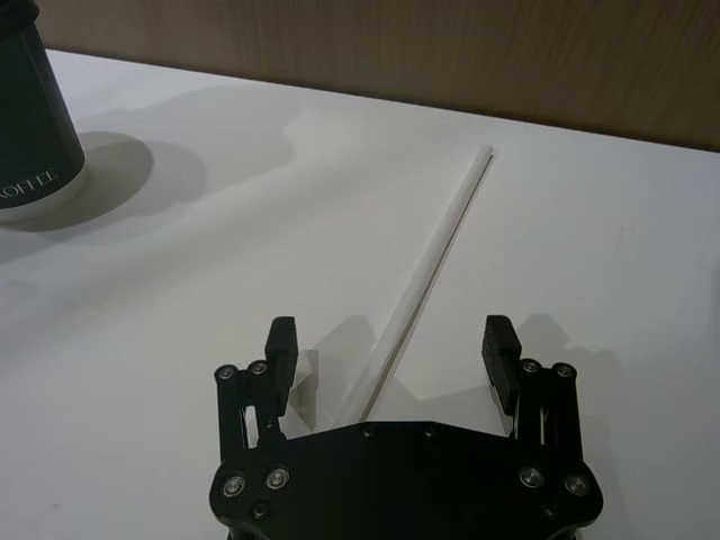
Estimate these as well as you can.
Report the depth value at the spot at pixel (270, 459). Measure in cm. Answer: About 11.3 centimetres from the camera.
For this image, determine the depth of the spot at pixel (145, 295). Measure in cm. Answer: The spot at pixel (145, 295) sits about 21.4 centimetres away.
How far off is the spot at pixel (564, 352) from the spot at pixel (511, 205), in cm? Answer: 10.2 centimetres or so.
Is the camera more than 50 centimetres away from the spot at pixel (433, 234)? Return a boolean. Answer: False
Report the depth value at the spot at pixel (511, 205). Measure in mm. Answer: 262 millimetres, roughly.
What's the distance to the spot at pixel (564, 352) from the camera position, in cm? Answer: That's 19.2 centimetres.
